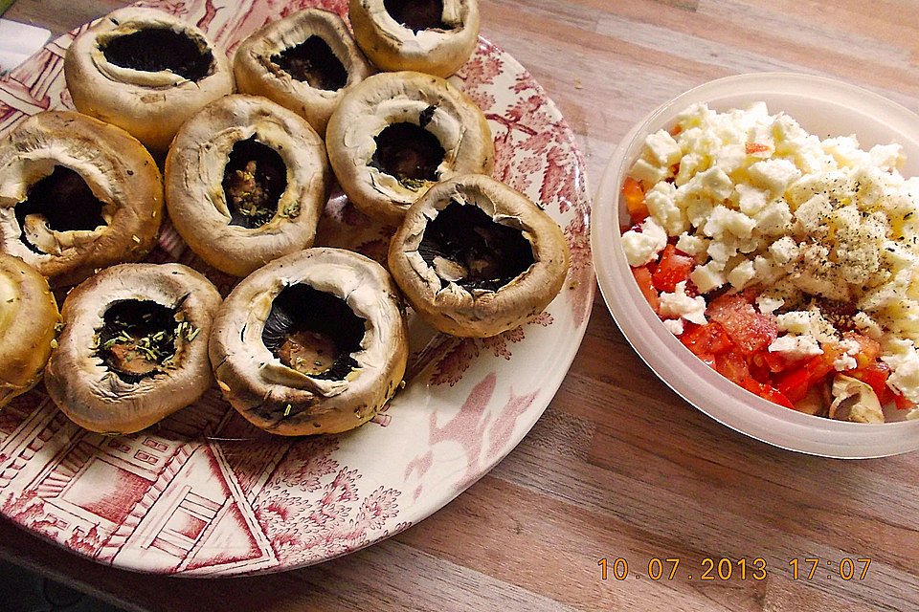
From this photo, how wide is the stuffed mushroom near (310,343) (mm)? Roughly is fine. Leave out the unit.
66
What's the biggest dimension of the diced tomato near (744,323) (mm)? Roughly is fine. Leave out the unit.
26
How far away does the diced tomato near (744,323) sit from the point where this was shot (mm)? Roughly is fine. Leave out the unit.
347
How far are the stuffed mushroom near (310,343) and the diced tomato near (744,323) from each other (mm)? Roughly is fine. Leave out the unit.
156
